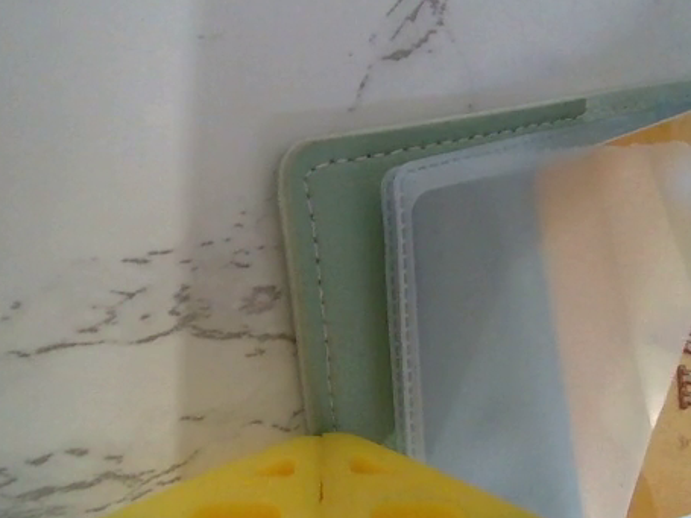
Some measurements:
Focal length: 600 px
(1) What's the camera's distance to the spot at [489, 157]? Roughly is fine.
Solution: 89 mm
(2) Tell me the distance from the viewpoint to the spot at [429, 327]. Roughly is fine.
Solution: 91 mm
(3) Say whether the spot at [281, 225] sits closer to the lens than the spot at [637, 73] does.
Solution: Yes
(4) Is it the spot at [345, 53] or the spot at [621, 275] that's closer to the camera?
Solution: The spot at [345, 53]
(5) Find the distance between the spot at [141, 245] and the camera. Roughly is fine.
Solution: 72 mm
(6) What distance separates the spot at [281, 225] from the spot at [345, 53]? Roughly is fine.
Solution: 25 mm
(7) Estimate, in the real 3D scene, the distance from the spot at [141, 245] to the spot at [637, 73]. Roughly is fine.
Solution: 96 mm
